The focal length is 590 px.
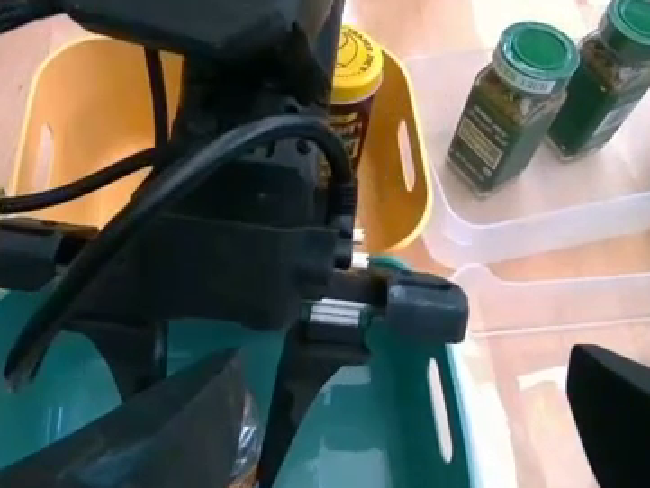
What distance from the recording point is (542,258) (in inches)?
14.96

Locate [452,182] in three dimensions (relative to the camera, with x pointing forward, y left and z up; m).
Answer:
(0.406, -0.089, 0.042)

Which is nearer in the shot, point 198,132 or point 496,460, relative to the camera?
point 198,132

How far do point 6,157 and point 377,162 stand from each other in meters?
0.245

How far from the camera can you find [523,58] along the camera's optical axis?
0.316 meters

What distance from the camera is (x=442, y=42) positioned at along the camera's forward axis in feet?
1.573

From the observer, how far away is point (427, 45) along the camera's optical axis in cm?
47.7

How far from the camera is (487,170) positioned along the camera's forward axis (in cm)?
38.0

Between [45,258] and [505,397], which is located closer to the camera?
[45,258]

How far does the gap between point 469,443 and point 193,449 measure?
19.7 cm

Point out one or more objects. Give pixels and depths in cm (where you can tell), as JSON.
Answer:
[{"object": "clear tray", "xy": [627, 200]}, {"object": "yellow tray", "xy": [107, 90], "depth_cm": 36.5}, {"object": "yellow-lidded jar", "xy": [352, 87], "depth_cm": 29.6}]

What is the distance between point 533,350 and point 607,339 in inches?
1.96

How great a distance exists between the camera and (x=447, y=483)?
264 millimetres

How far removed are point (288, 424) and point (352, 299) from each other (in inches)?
2.26

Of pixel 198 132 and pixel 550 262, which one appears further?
pixel 550 262

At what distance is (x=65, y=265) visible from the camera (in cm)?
20.2

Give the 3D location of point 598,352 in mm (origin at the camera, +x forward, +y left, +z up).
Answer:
(97, -47, -19)

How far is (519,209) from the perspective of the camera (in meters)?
0.401
